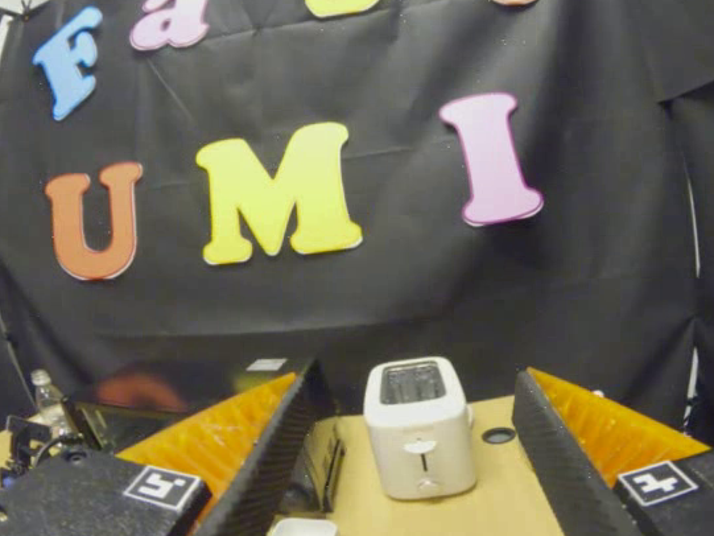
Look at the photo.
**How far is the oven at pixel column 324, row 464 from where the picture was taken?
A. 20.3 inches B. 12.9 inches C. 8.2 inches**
A

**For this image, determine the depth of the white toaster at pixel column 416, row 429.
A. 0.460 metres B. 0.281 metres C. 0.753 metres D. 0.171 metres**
A

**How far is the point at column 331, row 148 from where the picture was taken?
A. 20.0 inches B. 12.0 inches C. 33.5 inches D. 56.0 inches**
C

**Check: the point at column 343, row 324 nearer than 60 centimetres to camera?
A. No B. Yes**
A

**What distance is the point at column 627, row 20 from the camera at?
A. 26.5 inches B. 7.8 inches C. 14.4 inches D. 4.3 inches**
A

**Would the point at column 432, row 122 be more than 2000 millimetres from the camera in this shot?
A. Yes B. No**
B

